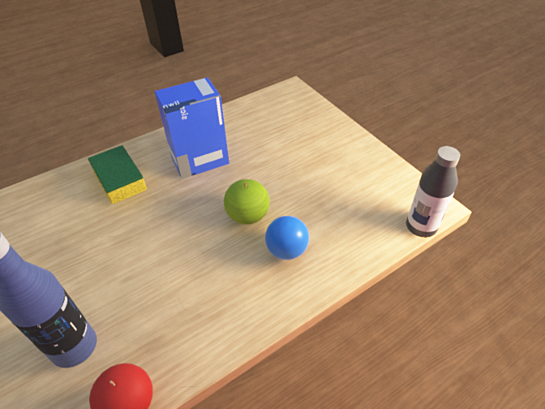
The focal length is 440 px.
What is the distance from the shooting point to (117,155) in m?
0.783

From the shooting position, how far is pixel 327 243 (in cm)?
68.8

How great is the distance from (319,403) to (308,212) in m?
0.804

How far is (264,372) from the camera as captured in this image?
1351 millimetres

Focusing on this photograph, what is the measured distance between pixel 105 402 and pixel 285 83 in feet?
2.411

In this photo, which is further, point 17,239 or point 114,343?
point 17,239

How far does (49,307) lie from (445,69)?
2523mm

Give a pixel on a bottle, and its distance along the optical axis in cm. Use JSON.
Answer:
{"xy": [33, 300], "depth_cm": 46.3}

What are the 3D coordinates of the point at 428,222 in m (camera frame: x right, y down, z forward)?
(0.242, 0.028, 0.664)

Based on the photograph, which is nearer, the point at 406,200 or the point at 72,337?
the point at 72,337

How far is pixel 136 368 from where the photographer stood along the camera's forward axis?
51.4 centimetres

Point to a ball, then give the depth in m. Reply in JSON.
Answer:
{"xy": [286, 238], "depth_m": 0.622}

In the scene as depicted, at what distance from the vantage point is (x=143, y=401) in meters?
0.494

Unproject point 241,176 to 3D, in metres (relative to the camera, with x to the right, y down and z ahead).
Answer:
(-0.056, -0.051, 0.792)

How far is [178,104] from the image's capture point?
0.690 metres

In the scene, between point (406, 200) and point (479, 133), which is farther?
point (479, 133)

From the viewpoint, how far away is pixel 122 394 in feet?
1.585

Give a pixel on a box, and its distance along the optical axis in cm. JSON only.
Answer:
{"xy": [194, 127], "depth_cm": 72.2}

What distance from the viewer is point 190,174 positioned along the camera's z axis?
79.1cm

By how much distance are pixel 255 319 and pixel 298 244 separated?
0.121 meters
